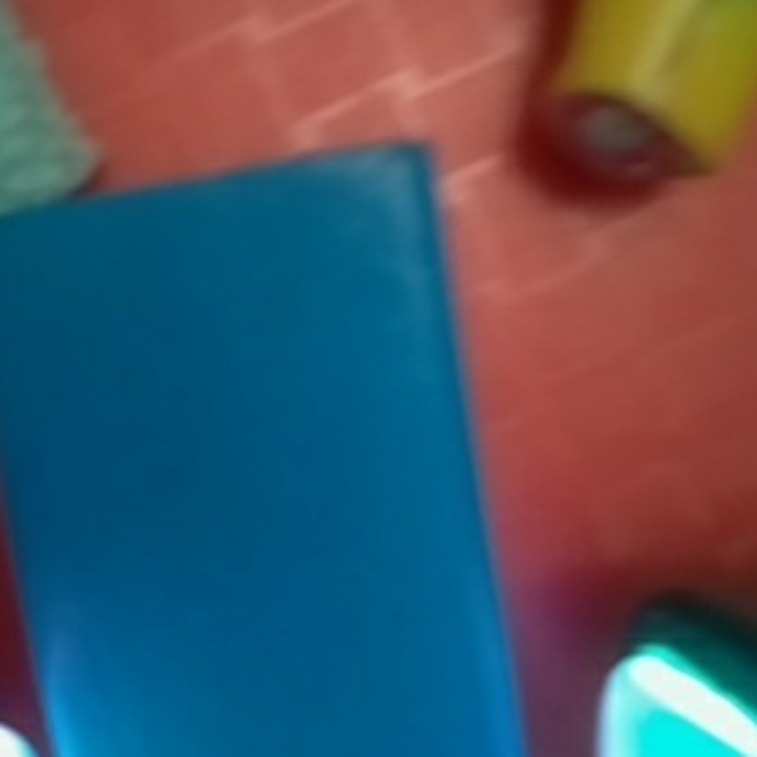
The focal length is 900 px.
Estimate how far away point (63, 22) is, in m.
0.066
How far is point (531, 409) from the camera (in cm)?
7.0
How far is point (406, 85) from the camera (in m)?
0.067
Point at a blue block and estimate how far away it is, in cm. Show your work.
Position in the image: (255, 590)
Edges: (37, 665), (499, 589)
Size in the image = √((499 − 37)² + (665 − 589)²) = 468 px
Actual size ≈ 2.7 cm
Depth = focal length × actual size / size in the image = 900 × 2.7 / 468 = 5.2 cm
